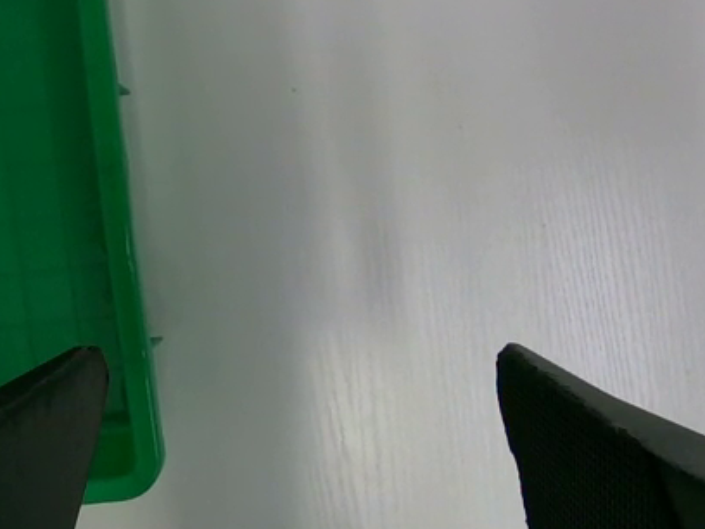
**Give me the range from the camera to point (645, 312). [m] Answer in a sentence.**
The estimated depth of point (645, 312) from the camera is 0.366 metres.

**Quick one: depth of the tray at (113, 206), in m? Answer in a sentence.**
Along the camera's viewing axis, the tray at (113, 206) is 0.293 metres out.

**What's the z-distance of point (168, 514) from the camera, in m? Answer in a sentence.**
From the viewpoint of this photo, point (168, 514) is 0.348 metres away.

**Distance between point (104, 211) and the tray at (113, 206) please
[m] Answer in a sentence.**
The distance from point (104, 211) to the tray at (113, 206) is 0.005 metres.

